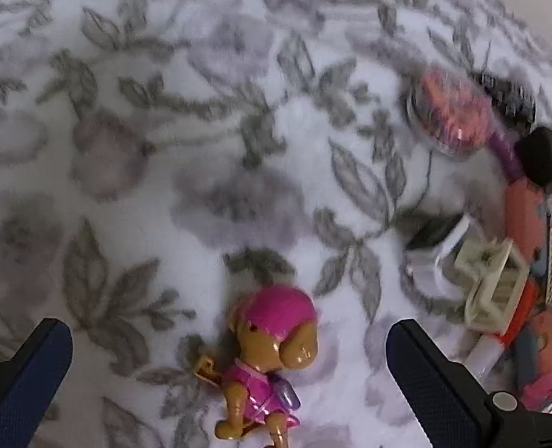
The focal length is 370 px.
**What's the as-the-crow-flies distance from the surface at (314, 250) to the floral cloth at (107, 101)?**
15.7 centimetres

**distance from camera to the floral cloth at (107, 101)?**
21.1 centimetres

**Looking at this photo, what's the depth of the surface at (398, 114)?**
25.8 centimetres

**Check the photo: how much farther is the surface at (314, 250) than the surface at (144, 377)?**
4.2 centimetres

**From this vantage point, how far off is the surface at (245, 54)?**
24.5 centimetres

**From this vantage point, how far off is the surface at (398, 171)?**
24.1 centimetres

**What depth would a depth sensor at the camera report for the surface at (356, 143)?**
24.0 centimetres

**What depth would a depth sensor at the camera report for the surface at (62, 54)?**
21.6 centimetres

